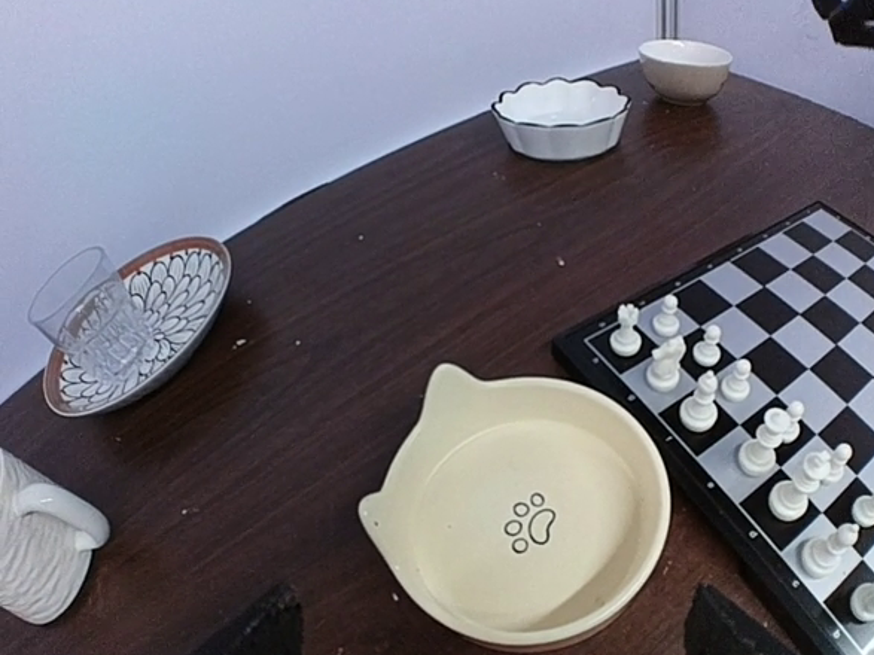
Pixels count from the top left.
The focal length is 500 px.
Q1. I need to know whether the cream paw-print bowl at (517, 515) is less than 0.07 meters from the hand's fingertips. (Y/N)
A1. N

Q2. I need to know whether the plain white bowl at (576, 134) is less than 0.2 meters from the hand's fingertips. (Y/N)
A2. N

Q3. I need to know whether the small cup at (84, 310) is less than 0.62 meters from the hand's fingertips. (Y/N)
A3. Y

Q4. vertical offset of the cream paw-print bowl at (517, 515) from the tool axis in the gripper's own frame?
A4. 0.076 meters down

